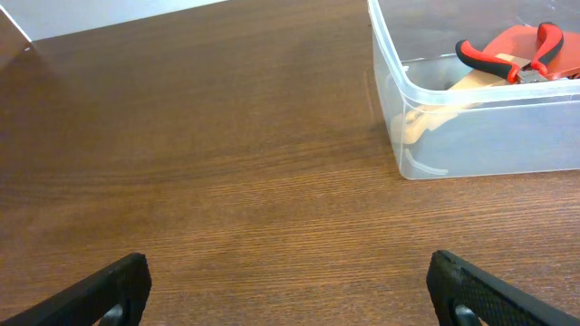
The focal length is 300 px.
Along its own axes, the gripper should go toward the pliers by 7 inches right and 1 inch up.
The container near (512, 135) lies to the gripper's right.
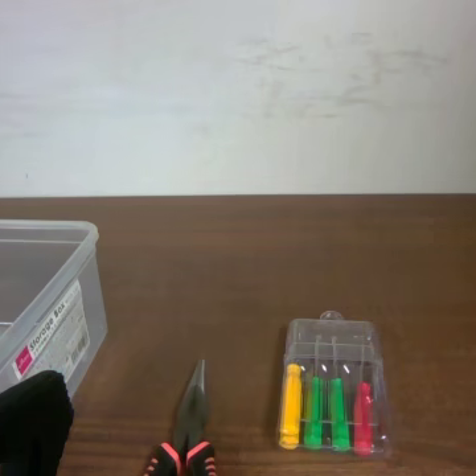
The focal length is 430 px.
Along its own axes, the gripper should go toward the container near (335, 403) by 2 inches right and 6 inches down.
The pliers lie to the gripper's left.
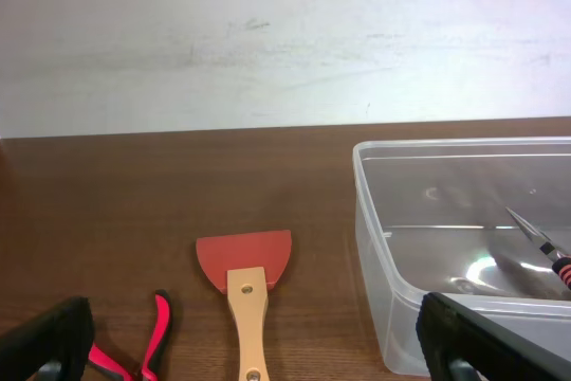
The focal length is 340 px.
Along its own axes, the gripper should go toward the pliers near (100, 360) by 5 inches left and 6 inches down.
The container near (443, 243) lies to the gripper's right.
